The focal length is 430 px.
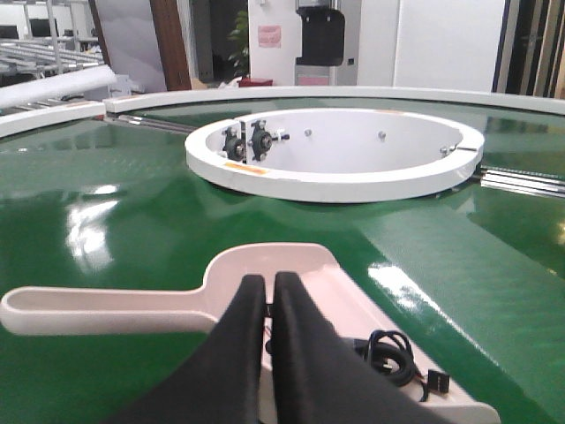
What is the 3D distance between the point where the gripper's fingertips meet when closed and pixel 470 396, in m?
0.258

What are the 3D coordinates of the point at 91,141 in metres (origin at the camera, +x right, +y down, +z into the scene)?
(-0.411, -0.119, 1.018)

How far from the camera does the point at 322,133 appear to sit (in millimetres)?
1180

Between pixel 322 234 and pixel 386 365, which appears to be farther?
pixel 322 234

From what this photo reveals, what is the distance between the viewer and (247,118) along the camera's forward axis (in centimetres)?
107.7

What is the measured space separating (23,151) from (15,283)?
579 mm

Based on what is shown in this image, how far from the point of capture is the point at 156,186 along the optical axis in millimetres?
713

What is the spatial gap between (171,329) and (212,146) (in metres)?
0.665

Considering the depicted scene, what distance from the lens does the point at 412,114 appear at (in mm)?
1090

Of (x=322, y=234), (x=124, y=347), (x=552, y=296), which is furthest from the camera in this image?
(x=322, y=234)

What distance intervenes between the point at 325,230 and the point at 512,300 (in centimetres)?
22.0

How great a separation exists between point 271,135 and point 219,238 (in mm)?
620

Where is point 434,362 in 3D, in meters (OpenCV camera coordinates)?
(0.127, 0.130, 0.337)

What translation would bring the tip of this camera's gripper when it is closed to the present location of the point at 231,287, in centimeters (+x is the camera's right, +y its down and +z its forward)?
(-3.3, 5.4, 26.7)

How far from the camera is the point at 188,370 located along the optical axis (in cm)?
7.3

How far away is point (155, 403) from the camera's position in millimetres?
63

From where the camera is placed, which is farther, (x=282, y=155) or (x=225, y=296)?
(x=282, y=155)

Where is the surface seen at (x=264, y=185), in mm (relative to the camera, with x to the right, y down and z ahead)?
(-7, -12, 649)

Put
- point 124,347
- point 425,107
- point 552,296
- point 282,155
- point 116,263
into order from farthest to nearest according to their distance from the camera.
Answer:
point 425,107 > point 282,155 > point 116,263 > point 552,296 > point 124,347

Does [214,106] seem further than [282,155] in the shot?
Yes

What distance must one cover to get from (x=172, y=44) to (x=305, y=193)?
1487mm

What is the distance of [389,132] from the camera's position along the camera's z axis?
1128 millimetres

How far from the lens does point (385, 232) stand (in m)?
0.549

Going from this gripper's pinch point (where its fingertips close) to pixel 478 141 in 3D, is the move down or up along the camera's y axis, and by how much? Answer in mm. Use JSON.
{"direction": "up", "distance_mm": 127}

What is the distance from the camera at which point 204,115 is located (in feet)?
4.425

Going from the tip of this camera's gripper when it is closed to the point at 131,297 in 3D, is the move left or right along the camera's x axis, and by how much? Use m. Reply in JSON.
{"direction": "left", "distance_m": 0.092}

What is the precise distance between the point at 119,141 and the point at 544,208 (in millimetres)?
847
